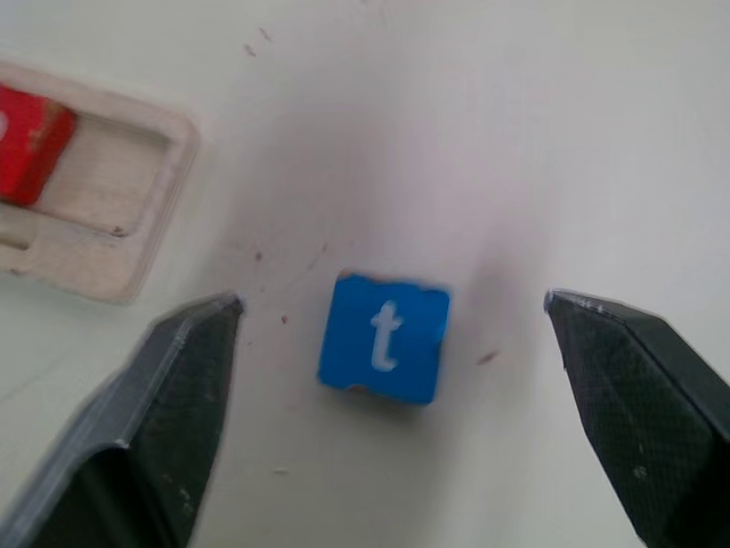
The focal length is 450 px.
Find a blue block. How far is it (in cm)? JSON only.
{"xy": [386, 325], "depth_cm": 11.3}
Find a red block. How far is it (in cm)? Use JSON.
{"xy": [37, 126], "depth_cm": 13.0}
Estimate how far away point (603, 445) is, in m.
0.08
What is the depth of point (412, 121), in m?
0.14
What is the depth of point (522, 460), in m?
0.12
